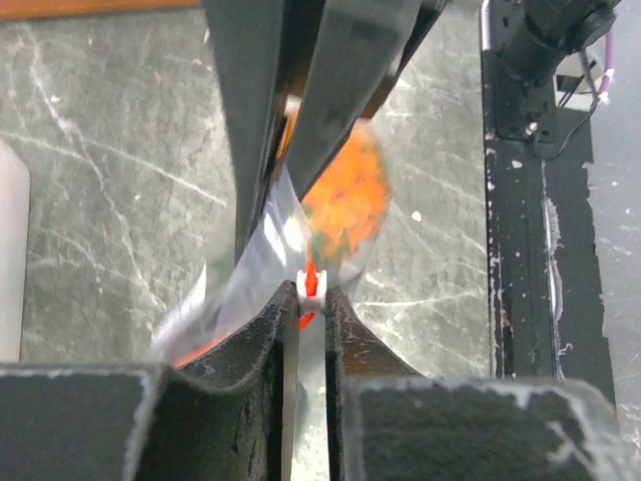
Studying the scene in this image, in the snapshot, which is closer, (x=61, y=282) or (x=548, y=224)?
(x=61, y=282)

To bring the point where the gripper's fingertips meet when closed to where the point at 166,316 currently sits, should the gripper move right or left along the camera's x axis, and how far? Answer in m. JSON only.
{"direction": "left", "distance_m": 0.136}

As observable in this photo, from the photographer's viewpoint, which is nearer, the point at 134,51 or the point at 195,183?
the point at 195,183

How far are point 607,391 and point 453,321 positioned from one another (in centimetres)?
15.6

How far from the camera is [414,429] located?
3.2cm

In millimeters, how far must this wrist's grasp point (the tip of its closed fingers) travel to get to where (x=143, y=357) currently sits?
287

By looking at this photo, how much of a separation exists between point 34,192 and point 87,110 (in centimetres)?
9.8

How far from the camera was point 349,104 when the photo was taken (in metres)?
0.125

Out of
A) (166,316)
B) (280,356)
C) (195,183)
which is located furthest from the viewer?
(195,183)

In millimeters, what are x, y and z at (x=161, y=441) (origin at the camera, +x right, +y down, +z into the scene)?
(-12, 15, 33)

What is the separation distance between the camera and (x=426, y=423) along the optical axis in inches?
1.25

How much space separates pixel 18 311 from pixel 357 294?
293 millimetres

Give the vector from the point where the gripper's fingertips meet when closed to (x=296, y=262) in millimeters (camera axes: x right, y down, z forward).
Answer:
(-7, -11, 7)

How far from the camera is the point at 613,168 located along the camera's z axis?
463 mm

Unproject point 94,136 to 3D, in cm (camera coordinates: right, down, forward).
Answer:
(-22.5, -10.3, 43.6)

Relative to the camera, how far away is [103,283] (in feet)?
1.293

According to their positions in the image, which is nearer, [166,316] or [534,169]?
[166,316]

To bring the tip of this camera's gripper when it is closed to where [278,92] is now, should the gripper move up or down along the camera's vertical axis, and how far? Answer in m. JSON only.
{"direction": "up", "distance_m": 0.062}

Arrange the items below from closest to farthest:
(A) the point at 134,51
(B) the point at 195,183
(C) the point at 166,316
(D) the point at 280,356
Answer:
1. (D) the point at 280,356
2. (C) the point at 166,316
3. (B) the point at 195,183
4. (A) the point at 134,51

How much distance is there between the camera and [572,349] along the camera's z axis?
0.399m

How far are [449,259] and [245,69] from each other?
34.3 centimetres

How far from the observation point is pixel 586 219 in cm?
44.1

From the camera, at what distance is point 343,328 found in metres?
0.102

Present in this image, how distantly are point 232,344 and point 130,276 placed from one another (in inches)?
13.42

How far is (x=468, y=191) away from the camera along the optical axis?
446mm

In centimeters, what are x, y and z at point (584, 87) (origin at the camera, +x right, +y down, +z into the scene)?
(30.6, -17.7, 48.9)

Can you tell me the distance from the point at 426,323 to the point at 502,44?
1.095ft
